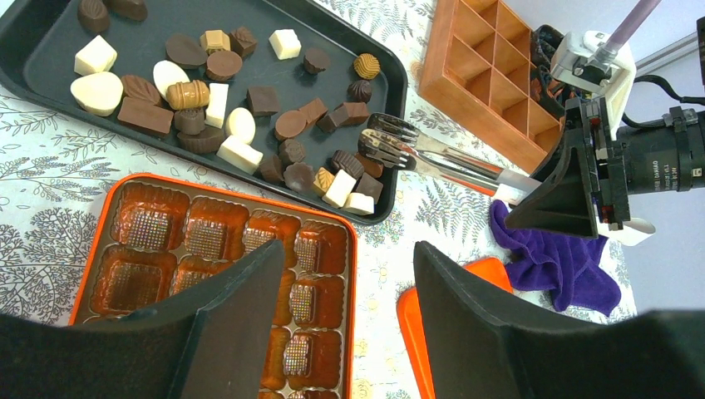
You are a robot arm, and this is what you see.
Q1. What's the distance to pixel 308,70 from the camera position?
A1. 39.3 centimetres

Q2. Find how much deeper the chocolates at 218,103 is than pixel 179,333 in this image.
A2. 25.0 centimetres

Q3. Find the depth of the tray at 159,25.
A3. 32.6 centimetres

Q4. How much further from the camera does pixel 458,19 appear to be than pixel 643,234?
A4. 24.0 centimetres

